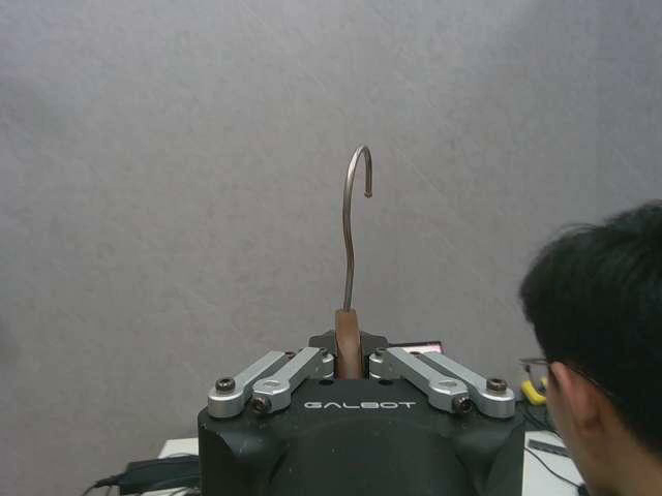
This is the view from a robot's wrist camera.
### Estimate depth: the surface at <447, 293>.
115.1 cm.

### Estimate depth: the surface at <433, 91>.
112.8 cm.

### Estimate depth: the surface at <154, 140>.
103.0 cm.

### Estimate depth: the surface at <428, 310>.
114.5 cm.

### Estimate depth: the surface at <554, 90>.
118.0 cm.

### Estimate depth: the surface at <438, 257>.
114.4 cm.

